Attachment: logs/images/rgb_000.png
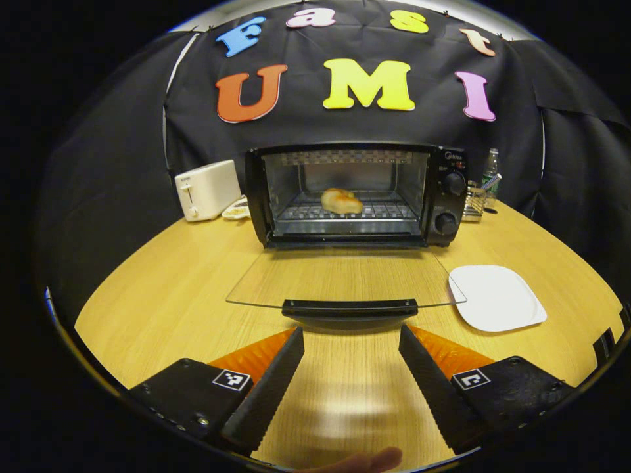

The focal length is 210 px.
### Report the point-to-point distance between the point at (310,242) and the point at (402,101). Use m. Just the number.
0.660

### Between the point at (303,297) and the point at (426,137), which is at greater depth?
point at (426,137)

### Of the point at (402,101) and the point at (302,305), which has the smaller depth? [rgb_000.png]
point at (302,305)

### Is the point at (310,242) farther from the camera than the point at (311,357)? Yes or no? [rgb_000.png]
yes

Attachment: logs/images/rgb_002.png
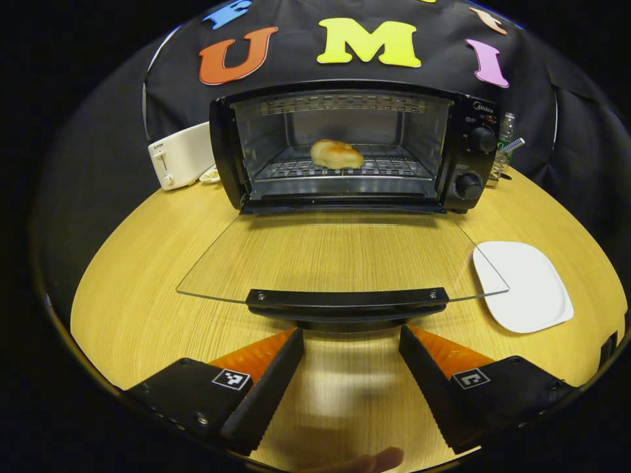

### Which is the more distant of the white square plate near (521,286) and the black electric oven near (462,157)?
black electric oven

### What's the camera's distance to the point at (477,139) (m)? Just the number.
0.149

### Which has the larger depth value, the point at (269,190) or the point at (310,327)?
point at (269,190)

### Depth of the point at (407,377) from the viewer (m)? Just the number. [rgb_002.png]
0.108

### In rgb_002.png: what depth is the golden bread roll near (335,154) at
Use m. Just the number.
0.250

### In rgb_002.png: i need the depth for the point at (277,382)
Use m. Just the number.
0.084

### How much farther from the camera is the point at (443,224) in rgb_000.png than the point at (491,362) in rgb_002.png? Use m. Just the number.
0.213

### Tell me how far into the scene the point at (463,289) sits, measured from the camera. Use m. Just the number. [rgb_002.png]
0.155

